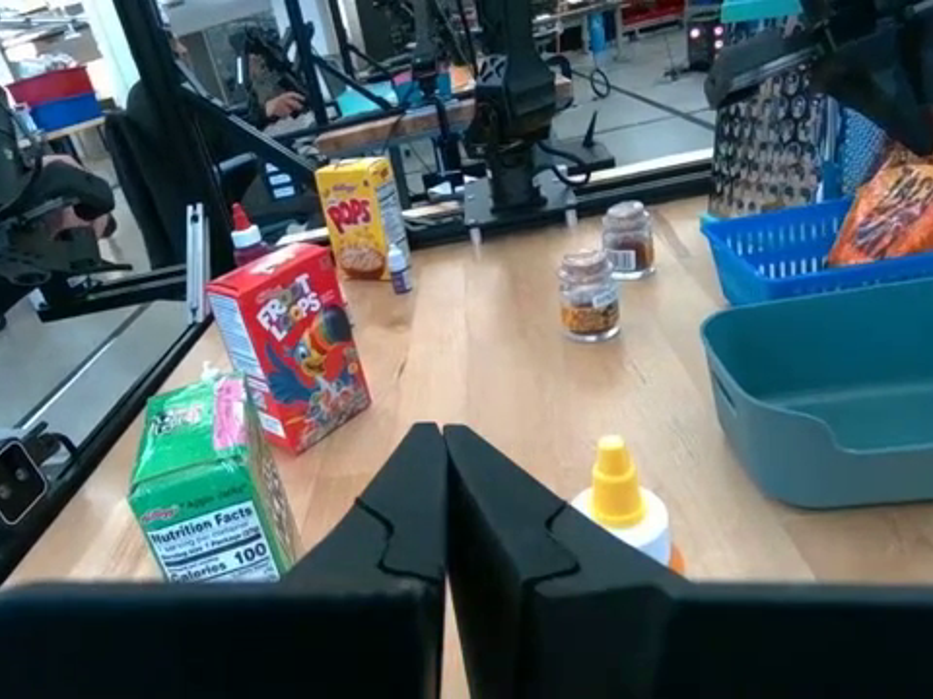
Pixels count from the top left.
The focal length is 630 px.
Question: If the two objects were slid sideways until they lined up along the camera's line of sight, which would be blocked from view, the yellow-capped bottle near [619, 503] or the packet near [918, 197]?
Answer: the packet

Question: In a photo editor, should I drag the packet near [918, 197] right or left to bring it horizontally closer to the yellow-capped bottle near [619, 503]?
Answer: left

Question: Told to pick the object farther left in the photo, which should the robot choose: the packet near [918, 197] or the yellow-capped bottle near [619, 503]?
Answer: the yellow-capped bottle

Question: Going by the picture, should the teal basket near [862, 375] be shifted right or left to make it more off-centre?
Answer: right

